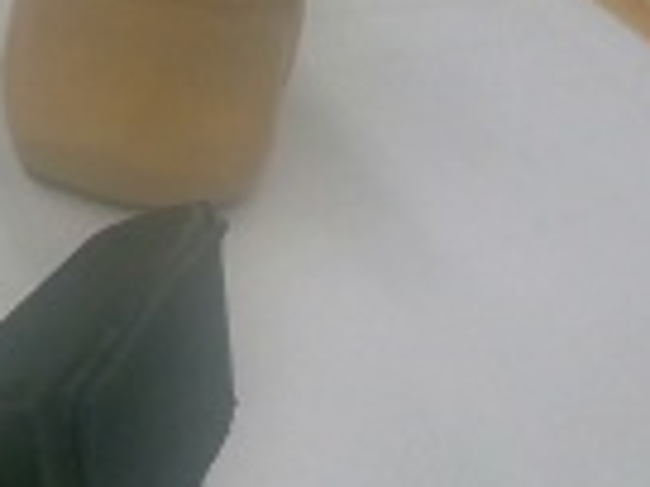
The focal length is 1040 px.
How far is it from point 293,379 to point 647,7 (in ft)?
1.201

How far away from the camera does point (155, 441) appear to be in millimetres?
84

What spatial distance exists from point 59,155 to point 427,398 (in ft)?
0.343

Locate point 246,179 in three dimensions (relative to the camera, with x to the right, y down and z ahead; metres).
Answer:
(-0.019, -0.016, 0.272)

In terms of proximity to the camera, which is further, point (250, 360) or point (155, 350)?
point (250, 360)

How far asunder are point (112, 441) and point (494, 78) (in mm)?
319

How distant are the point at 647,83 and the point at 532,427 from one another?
213 mm

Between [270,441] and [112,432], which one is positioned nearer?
[112,432]

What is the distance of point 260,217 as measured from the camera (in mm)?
281

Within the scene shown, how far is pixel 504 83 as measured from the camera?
1.233 feet

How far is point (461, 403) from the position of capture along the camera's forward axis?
0.808ft

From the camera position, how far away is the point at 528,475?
0.768ft

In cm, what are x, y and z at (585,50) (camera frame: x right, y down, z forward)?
(10.7, -8.0, 41.7)

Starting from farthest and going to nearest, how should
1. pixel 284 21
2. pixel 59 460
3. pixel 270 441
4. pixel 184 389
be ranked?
pixel 284 21
pixel 270 441
pixel 184 389
pixel 59 460

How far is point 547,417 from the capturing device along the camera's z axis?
9.83 inches

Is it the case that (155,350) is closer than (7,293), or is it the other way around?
(155,350)

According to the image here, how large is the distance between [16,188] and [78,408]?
20.5 cm

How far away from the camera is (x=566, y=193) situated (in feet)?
1.083

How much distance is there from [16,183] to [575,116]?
0.198 meters

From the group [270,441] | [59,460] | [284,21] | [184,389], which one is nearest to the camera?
[59,460]

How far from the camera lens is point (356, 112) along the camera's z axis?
33.3cm

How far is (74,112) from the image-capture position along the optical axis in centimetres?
25.2

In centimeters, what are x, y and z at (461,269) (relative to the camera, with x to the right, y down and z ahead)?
(3.8, 0.7, 28.6)
